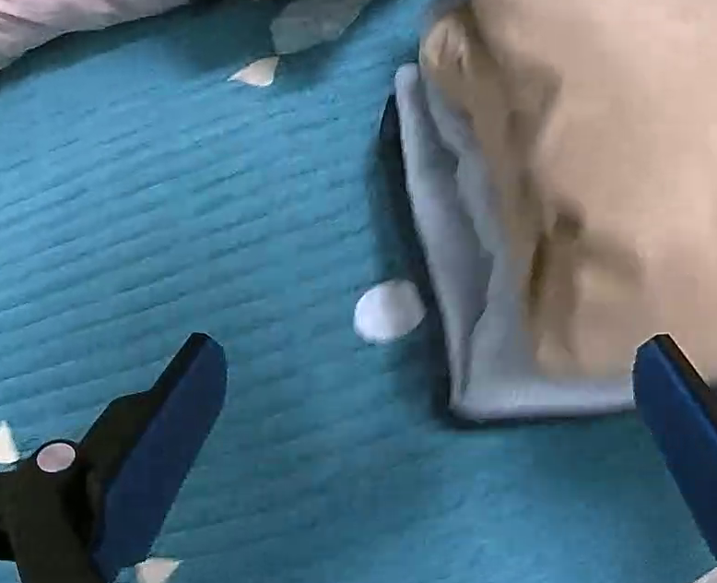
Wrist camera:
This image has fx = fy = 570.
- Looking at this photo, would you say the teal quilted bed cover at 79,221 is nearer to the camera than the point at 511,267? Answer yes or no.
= no
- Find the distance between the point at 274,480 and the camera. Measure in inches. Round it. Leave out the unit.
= 13
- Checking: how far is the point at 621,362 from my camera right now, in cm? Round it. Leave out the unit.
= 16
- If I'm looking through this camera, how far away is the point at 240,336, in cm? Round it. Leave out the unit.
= 35
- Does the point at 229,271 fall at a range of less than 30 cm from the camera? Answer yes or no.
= no
